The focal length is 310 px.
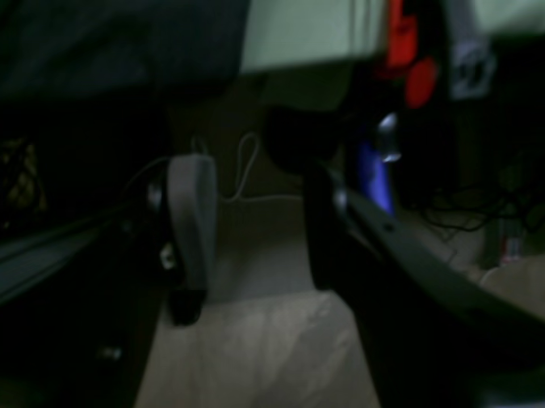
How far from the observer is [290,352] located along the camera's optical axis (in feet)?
3.440

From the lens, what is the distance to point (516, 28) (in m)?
0.177

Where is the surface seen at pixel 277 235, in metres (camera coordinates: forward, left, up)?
(0.978, -0.015, -0.099)

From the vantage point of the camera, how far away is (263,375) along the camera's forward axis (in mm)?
1061

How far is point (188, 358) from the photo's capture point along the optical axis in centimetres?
101.9

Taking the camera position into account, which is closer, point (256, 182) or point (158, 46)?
point (158, 46)

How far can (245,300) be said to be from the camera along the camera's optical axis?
1.001 metres

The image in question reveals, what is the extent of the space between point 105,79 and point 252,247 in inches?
33.08

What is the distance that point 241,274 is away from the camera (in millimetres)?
985

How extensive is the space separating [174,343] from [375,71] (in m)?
1.043

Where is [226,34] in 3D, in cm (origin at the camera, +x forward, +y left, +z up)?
(16.3, 2.5, 8.9)

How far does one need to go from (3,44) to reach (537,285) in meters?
1.424

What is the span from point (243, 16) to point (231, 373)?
112.1 centimetres

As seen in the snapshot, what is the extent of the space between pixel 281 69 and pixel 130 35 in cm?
8.2

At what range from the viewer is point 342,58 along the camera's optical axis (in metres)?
0.176

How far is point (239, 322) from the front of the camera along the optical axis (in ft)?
3.322

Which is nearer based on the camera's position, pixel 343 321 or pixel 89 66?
pixel 89 66

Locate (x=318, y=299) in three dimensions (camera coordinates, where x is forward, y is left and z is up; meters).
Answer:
(1.022, -0.148, -0.312)

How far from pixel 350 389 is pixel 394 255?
1.233 metres

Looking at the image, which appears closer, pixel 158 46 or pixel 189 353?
pixel 158 46

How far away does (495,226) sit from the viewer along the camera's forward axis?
1013mm
